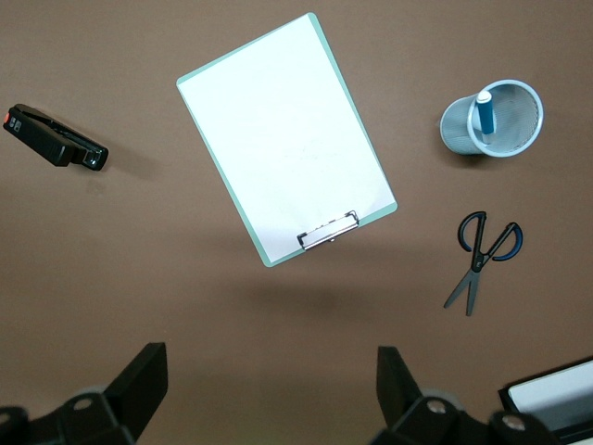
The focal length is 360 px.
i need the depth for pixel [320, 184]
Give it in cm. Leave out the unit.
53.6
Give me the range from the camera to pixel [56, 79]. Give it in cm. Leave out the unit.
52.4
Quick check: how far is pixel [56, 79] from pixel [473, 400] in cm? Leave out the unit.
82.1
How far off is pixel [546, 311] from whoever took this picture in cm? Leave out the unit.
55.7
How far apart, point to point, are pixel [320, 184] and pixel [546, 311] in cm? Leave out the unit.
40.7
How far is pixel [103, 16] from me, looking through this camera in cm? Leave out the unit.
51.0
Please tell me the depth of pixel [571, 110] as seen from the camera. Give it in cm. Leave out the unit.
51.4
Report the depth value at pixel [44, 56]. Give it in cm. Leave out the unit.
52.0
